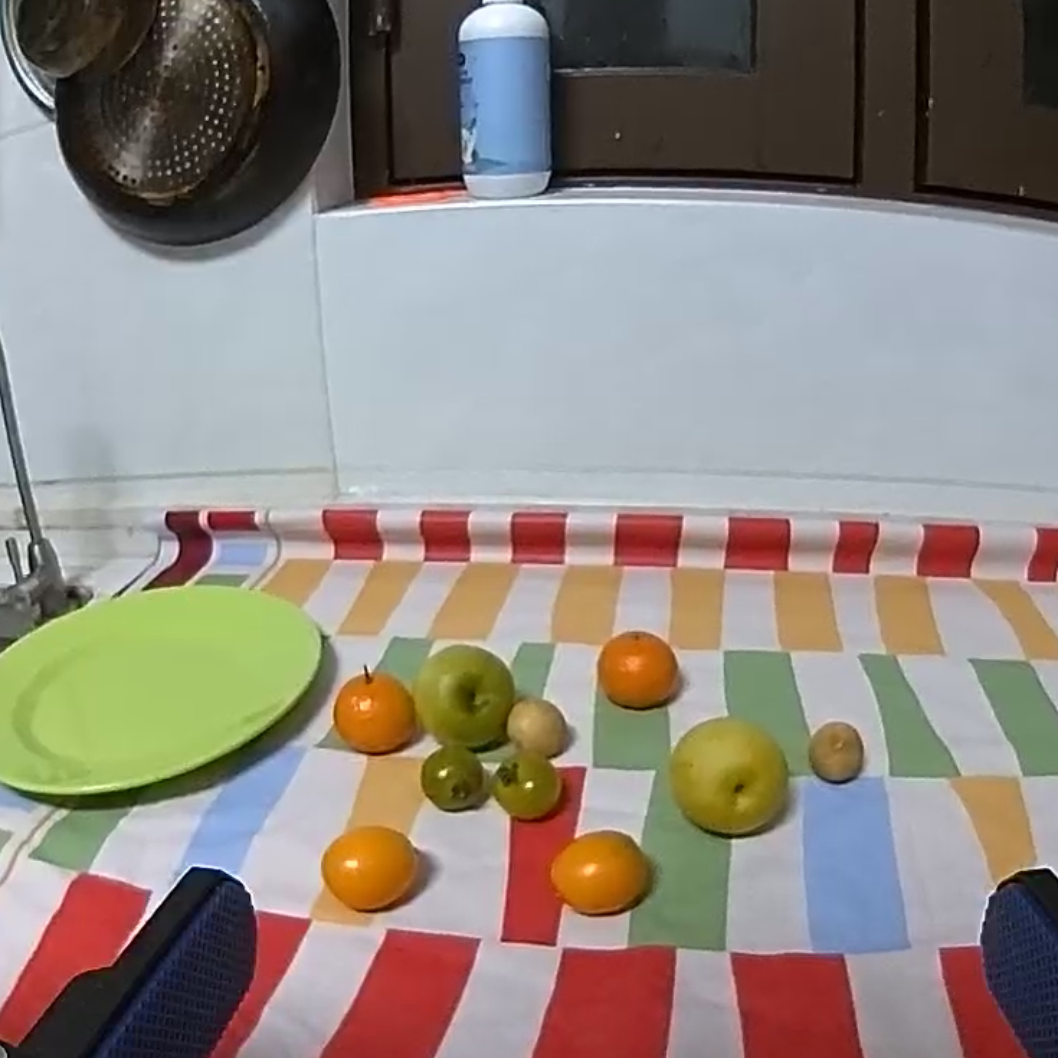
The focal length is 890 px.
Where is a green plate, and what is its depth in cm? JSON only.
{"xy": [138, 688], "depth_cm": 45.2}
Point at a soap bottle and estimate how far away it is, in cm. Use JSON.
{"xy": [505, 39], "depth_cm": 47.5}
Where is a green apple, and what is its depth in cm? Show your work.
Position in the image: (730, 773)
Endpoints: (670, 776), (788, 776)
Span in pixels = 788 - 670 = 118 px
True span ≈ 4.8 cm
Depth = focal length × true span / span in pixels = 890 × 4.8 / 118 = 36.2 cm
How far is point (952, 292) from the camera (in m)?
0.528
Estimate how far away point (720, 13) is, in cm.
52.0
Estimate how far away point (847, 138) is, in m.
0.547
